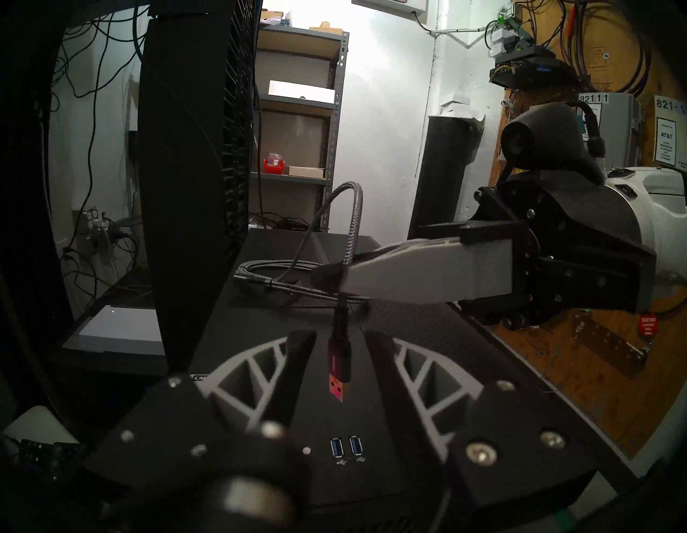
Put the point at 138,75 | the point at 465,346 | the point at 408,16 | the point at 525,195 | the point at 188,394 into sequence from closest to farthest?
the point at 188,394 < the point at 525,195 < the point at 465,346 < the point at 138,75 < the point at 408,16

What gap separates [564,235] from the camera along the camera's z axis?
101mm

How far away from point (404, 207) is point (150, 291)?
1.593 meters

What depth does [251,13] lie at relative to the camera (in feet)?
1.451

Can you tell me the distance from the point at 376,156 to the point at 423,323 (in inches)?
62.18

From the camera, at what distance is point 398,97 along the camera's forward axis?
1.591 meters

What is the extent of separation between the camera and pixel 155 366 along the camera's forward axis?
63.1 cm

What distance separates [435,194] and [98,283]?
184.6cm

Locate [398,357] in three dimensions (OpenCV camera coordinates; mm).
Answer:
(21, 33, 93)

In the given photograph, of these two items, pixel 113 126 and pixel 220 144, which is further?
pixel 113 126

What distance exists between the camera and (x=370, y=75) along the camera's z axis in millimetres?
1512

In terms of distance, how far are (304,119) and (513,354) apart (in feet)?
5.623

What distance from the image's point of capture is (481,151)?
56.95 inches

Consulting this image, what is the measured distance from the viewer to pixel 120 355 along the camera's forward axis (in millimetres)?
636

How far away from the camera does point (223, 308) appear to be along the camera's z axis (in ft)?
1.006

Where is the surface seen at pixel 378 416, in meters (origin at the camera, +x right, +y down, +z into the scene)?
(0.029, 0.118, 0.194)

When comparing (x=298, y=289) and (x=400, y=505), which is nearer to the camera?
(x=400, y=505)
